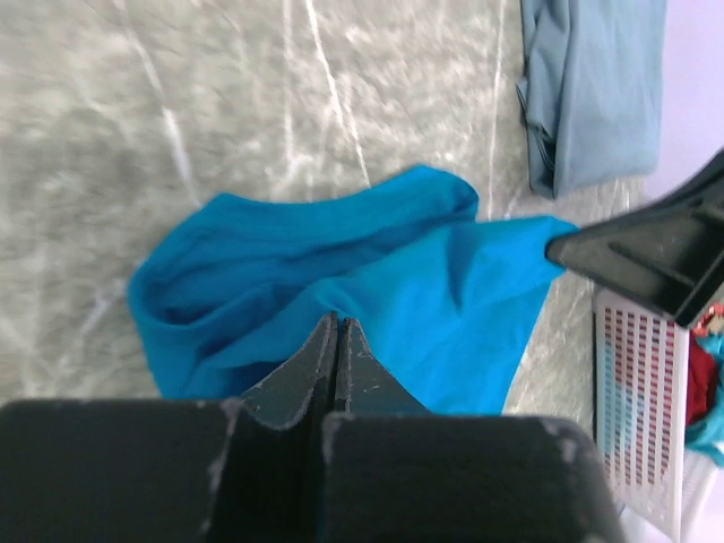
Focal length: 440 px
Taking depth into account, what's the distance between the point at column 70, row 39 and the point at column 249, row 98? (in centimeters)
roughly 7.7 cm
The point at column 496, row 207 is less than 50 cm from camera, true? True or false?
true
How far off is the point at column 577, row 295 from whoever took this picture? (in centimeters)
roughly 50.8 cm
Relative to the camera, is the point at column 70, row 39 nearer than the point at column 249, row 98? True or false?
true
Can you see whether the point at column 151, row 253 or the point at column 505, row 53 is farther from the camera?
the point at column 505, row 53
I need to know: is the point at column 612, row 468 over 30 cm from the camera? True or false?
true
